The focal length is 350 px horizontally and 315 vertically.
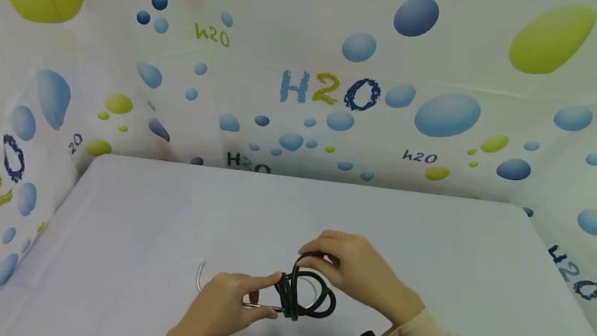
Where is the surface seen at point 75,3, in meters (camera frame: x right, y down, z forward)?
(-0.375, -0.307, 0.564)

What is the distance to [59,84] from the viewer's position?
25.51 inches

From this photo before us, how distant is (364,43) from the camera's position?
626 millimetres

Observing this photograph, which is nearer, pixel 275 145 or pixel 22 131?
pixel 22 131

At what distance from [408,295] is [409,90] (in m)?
0.470

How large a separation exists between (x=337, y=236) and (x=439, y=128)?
0.490 m

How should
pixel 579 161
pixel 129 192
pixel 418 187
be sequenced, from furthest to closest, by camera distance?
pixel 418 187 → pixel 579 161 → pixel 129 192

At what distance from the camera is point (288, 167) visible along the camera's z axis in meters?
0.900

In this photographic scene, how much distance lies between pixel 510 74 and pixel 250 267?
60.3 cm

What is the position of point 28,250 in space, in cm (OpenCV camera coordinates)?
(-46.1, 15.5, 56.8)

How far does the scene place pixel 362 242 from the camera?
0.399m

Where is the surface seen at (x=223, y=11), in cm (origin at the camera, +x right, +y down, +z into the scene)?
(-13.0, -30.1, 59.8)

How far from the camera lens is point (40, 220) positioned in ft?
1.951

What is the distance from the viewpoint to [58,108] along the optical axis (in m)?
0.643

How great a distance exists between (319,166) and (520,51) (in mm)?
471

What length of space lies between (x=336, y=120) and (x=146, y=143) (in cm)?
44.3

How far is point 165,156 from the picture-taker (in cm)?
82.2

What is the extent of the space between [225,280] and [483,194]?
775mm

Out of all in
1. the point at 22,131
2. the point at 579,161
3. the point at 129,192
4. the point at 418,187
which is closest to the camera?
the point at 22,131

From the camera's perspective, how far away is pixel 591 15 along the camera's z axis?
0.586 metres

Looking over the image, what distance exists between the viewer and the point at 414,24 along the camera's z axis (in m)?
0.592

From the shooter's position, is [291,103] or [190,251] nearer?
[190,251]

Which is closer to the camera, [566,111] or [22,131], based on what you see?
[22,131]
